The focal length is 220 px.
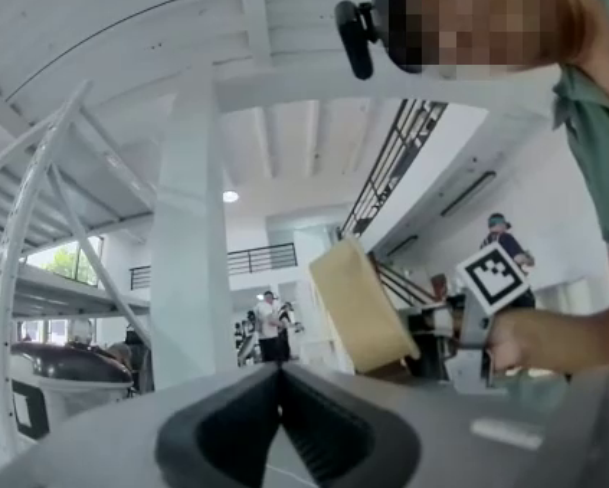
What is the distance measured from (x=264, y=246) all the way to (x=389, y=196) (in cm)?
385.4

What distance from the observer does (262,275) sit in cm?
592.2

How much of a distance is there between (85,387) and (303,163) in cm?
708.7

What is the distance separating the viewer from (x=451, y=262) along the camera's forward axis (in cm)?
427.0

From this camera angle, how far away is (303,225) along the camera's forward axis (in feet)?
23.60

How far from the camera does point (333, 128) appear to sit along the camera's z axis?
18.511ft

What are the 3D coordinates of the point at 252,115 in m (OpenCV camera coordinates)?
(-1.149, -3.095, 4.734)

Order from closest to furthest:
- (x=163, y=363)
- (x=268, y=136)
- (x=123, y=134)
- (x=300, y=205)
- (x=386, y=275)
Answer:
(x=163, y=363) < (x=123, y=134) < (x=386, y=275) < (x=268, y=136) < (x=300, y=205)

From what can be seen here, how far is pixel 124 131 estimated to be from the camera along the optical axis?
1.13 m

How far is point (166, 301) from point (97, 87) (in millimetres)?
1720

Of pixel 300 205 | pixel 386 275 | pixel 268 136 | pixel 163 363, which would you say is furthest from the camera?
pixel 300 205

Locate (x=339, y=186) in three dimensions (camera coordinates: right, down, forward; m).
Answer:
(1.201, -1.971, 7.441)

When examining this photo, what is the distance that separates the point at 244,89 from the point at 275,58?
33.2cm

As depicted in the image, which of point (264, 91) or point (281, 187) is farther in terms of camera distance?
point (281, 187)

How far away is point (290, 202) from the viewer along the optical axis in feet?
23.22

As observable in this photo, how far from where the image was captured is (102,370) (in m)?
0.36

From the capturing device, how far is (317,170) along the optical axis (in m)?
7.17

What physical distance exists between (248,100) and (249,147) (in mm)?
4802

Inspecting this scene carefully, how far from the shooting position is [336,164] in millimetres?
7094

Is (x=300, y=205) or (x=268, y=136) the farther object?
(x=300, y=205)

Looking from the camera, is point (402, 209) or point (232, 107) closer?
point (232, 107)

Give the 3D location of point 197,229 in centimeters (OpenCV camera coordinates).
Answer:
(-36.5, -5.4, 69.2)

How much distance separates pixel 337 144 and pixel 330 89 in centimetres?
531.3
